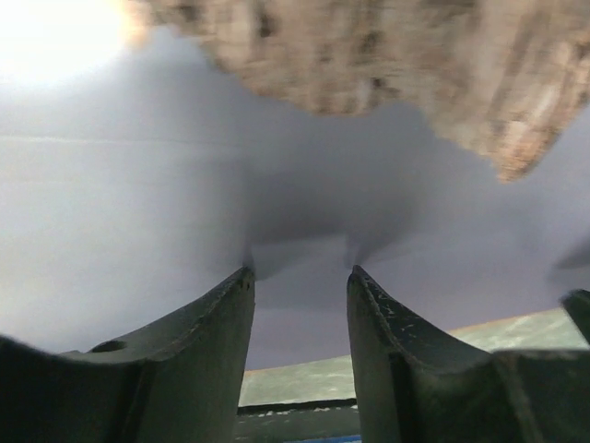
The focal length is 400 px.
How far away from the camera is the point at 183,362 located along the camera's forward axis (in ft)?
0.22

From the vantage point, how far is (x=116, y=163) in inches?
4.19

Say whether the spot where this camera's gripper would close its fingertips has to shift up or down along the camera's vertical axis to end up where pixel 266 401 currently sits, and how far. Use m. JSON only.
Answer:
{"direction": "down", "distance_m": 0.092}

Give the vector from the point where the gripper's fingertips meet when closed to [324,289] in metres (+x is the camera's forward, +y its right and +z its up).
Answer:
(0.009, 0.010, -0.009)

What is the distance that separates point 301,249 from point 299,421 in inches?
7.15

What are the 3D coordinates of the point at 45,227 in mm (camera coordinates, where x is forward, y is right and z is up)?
(119, -73, -2)

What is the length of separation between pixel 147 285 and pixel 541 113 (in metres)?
0.14

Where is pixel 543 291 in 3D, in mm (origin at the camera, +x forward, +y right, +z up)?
(185, 120, -34)

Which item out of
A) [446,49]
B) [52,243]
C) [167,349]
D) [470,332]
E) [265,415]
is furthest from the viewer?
[265,415]

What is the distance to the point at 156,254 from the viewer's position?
133 mm

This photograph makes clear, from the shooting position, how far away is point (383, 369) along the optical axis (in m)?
0.06

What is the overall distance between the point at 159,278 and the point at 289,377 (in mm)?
114

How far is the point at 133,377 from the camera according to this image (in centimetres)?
5.0

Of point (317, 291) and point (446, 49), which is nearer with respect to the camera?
point (446, 49)

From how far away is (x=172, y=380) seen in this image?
6.3cm

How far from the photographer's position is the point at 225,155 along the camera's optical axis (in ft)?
0.35

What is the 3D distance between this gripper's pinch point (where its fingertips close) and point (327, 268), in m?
0.01

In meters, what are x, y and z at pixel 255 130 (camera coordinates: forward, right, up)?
(0.104, -0.010, 0.023)

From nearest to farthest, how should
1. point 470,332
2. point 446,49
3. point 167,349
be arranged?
point 167,349 → point 446,49 → point 470,332

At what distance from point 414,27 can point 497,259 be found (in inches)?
4.29

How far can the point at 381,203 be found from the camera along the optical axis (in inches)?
5.05

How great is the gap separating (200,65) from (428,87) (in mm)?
56

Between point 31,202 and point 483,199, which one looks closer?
point 31,202

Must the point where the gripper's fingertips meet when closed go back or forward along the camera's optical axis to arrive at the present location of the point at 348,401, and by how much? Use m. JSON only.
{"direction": "forward", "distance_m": 0.111}

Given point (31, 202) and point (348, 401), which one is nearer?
point (31, 202)

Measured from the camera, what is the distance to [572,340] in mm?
240

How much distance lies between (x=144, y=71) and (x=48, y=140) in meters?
0.03
